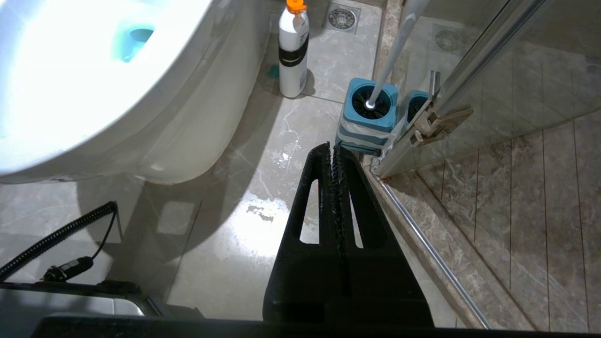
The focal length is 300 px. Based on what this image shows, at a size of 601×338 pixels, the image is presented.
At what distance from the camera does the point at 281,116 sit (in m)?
0.73

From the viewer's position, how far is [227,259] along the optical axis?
0.62 metres

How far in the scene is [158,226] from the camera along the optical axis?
0.64 metres

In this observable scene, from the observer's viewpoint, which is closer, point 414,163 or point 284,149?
point 414,163

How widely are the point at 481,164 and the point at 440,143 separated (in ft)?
0.75

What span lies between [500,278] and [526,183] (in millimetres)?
225

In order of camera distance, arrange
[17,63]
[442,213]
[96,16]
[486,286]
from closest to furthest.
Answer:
1. [17,63]
2. [96,16]
3. [486,286]
4. [442,213]

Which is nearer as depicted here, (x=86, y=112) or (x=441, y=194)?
(x=86, y=112)

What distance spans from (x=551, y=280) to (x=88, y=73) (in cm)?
99.1

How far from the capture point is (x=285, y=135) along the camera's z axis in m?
0.72

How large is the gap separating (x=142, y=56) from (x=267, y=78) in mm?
458

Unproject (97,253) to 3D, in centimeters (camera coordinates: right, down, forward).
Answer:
(-41.0, 17.1, 61.6)

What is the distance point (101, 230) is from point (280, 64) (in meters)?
0.52

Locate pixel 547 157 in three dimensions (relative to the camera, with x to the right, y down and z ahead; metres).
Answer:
(0.595, -0.029, 0.708)

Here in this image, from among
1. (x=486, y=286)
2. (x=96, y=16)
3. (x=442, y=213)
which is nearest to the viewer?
(x=96, y=16)

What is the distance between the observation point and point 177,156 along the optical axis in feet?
1.80

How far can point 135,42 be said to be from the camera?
555mm

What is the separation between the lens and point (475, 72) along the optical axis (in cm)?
30.5

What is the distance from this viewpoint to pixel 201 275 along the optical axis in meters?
0.61

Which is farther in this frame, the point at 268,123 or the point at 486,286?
the point at 268,123

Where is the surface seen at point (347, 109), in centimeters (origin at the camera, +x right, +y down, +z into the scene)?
(9.2, -11.4, 56.7)

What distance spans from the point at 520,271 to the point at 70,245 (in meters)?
0.95

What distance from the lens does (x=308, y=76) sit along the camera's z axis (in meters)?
0.78
